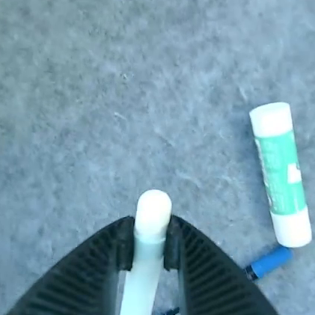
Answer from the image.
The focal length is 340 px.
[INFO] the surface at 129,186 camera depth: 0.207 m
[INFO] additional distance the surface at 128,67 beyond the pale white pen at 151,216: 0.064 m
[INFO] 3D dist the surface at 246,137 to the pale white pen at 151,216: 0.093 m
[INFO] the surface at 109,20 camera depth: 0.176 m
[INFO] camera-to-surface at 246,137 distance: 0.189 m
